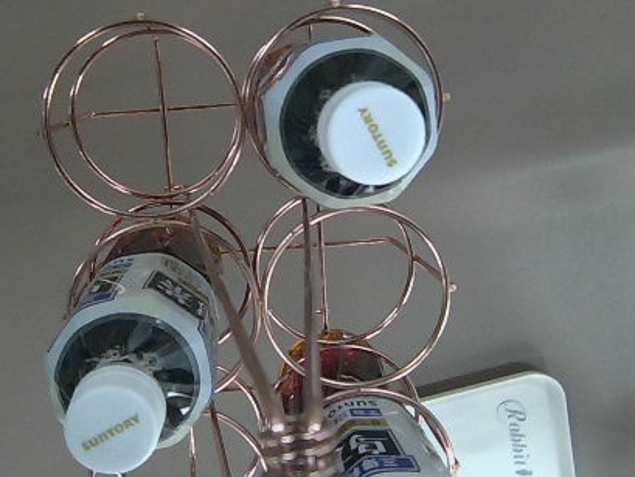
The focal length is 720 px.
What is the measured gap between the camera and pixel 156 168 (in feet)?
1.80

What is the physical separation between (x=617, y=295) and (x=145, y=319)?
1.692ft

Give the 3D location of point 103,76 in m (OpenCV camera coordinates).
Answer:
(-0.159, -0.120, 0.520)

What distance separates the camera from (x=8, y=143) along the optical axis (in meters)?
0.52

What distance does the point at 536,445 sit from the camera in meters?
0.69

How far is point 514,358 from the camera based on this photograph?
26.12 inches

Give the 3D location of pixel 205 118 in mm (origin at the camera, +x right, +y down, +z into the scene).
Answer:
(-86, -92, 545)

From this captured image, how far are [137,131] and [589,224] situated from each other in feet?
1.27

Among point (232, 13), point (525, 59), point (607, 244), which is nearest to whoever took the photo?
point (232, 13)

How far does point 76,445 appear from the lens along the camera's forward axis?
0.796ft

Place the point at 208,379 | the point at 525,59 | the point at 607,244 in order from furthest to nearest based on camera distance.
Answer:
the point at 607,244, the point at 525,59, the point at 208,379

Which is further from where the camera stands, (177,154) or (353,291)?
(353,291)

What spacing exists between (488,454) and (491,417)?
38 mm

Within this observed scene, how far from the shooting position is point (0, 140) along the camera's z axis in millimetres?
518

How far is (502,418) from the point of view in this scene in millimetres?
674

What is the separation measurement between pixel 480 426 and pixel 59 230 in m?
0.41

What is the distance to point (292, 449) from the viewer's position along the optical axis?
7.27 inches

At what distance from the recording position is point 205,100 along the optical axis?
0.54 metres

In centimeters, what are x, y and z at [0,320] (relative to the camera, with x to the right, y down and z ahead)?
(-25.2, 6.6, 56.2)

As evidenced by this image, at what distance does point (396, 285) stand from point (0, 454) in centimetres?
36.1

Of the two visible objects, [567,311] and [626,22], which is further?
[567,311]

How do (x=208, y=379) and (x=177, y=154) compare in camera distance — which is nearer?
(x=208, y=379)

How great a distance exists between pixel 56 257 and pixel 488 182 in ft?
1.16
